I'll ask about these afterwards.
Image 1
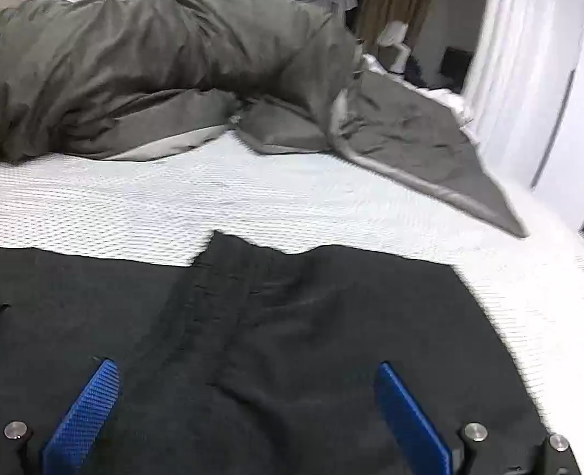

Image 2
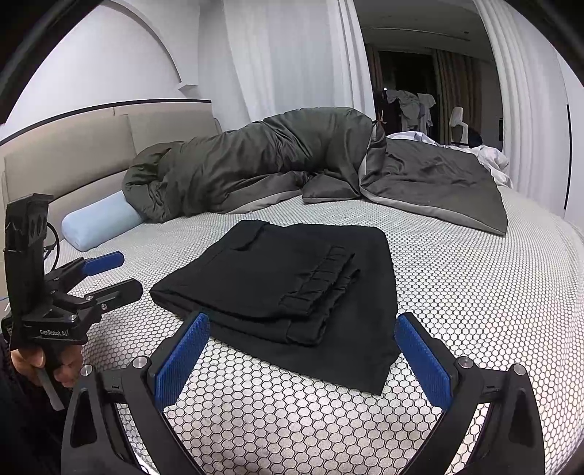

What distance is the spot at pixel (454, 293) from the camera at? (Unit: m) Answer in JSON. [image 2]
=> {"answer_m": 0.261}
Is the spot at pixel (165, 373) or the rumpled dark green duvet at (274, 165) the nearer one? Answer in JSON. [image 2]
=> {"answer": "spot at pixel (165, 373)"}
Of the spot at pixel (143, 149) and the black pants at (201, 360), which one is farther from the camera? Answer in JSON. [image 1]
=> {"answer": "spot at pixel (143, 149)"}
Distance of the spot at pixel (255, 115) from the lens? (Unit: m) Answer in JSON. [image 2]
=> {"answer_m": 2.200}
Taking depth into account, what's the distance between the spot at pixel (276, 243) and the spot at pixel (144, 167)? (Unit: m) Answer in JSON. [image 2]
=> {"answer_m": 0.945}
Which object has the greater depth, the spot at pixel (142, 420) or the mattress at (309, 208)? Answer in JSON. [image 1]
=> {"answer": "mattress at (309, 208)"}
